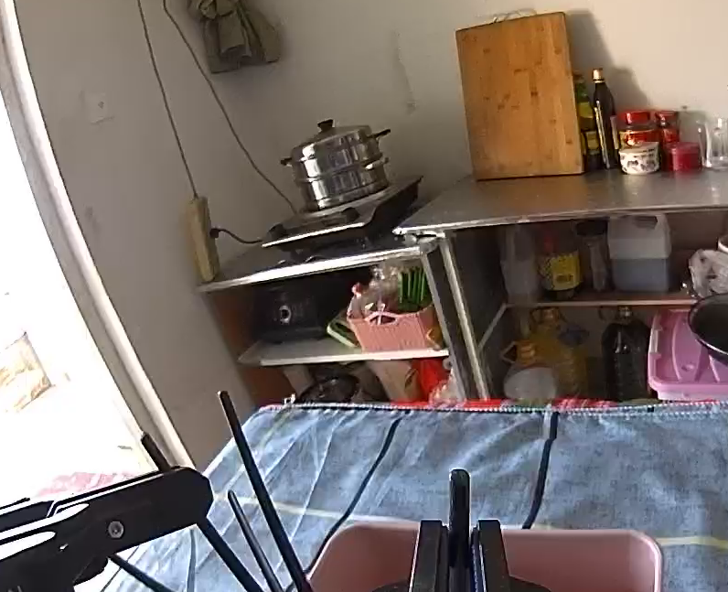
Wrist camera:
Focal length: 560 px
<question>If I drew a straight line from the spot at pixel column 108, row 45 to the pink caddy at column 548, row 562, how long would it be?
a. 3.25m
b. 0.78m
c. 1.60m
d. 6.61m</question>
<answer>c</answer>
<question>What is the true 3D distance from the spot at pixel column 242, row 309 to the spot at pixel column 448, row 146?
a. 1.09m
b. 2.15m
c. 1.53m
d. 0.77m</question>
<answer>d</answer>
<question>Between the spot at pixel column 706, row 287 and the spot at pixel column 128, row 93, how far is it?
a. 2.60m
b. 1.59m</question>
<answer>b</answer>
<question>distance from the spot at pixel column 630, row 250 to the spot at pixel column 1, row 442?
a. 2.32m
b. 3.74m</question>
<answer>b</answer>
